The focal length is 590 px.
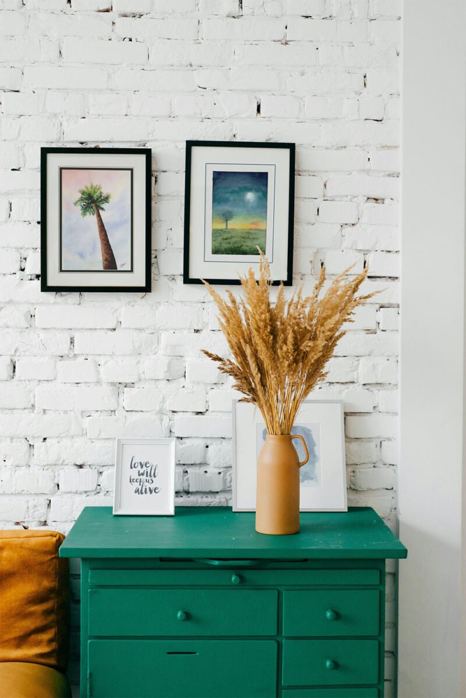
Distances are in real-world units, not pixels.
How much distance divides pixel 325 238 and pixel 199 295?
1.43ft

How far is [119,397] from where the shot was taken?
1.85 meters

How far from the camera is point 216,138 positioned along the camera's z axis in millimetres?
1839

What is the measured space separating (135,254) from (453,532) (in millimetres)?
1301

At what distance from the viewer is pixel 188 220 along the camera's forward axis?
182 cm

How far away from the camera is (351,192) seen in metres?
1.86

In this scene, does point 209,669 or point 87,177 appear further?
point 87,177

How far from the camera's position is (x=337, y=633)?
1.47m

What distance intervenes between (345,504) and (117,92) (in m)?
1.44

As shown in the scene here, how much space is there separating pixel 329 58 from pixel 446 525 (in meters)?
1.50

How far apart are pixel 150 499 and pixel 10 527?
0.48 m

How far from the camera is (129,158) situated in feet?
5.95

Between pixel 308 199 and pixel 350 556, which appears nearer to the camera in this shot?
pixel 350 556

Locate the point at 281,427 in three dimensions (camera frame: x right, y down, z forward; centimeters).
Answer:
(13, 21, 157)

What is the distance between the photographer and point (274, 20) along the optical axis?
1840 mm

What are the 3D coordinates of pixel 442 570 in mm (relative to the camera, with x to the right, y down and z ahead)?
(642, 679, 1810)

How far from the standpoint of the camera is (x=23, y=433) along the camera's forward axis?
1834 millimetres

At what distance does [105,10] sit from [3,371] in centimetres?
116

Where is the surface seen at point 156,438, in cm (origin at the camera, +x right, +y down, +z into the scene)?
(-23, 27, 177)

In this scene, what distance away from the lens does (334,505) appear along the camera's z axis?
1768mm
